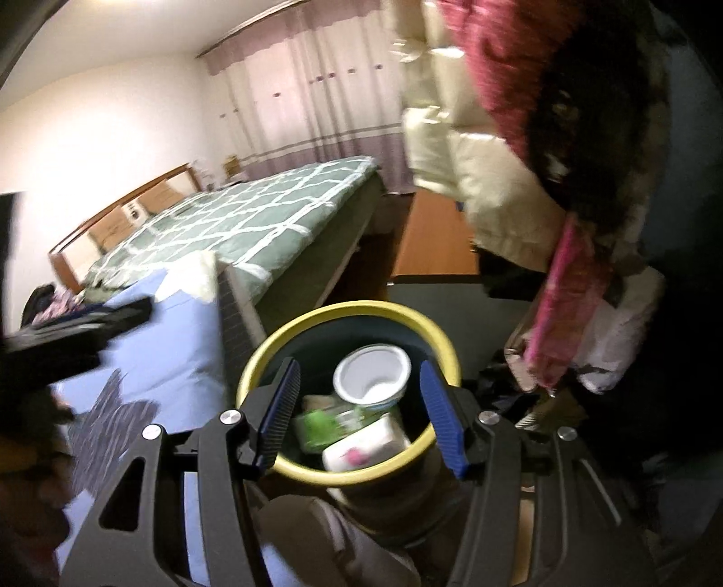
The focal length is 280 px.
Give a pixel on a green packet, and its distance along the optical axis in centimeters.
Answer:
[319, 427], 32.1 centimeters

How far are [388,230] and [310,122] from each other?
1.565 meters

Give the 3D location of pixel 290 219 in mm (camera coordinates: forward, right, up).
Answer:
(1105, -284, 316)

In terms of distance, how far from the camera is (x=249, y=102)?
2.548 metres

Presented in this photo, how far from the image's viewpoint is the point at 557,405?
25.6 cm

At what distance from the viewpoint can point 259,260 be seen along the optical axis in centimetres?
86.1

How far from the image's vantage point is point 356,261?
2035 millimetres

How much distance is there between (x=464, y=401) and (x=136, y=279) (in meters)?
1.552

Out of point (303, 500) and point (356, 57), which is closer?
point (303, 500)

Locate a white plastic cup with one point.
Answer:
(373, 375)

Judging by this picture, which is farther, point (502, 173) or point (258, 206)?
point (258, 206)

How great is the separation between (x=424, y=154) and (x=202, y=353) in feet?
1.156

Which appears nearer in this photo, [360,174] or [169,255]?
[169,255]

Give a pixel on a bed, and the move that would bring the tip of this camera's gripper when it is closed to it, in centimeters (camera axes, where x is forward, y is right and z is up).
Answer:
(235, 217), offset (130.0, -70.1, 48.1)

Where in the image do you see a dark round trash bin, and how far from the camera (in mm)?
[348,316], 367 mm

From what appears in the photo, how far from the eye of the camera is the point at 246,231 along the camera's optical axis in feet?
3.717

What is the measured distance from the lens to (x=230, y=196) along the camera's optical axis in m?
2.089

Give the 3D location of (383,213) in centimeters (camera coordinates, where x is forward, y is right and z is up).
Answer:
(262.2, 24.2, 79.6)

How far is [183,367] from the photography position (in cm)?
25.9

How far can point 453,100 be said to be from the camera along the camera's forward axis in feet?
0.636

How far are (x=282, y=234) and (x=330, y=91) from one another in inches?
92.36
